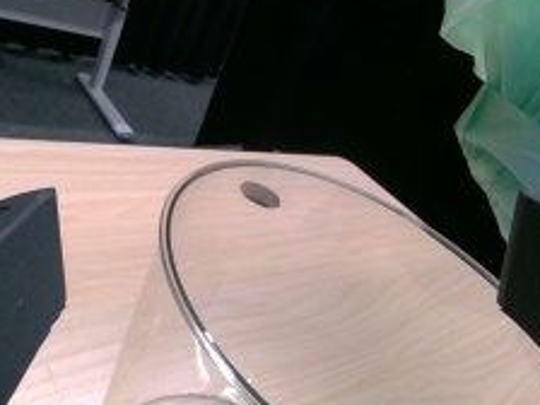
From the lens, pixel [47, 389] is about 276 millimeters away.
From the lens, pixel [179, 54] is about 2735 millimeters away.
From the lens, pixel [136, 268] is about 386 millimeters away.
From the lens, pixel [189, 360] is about 141 millimeters away.
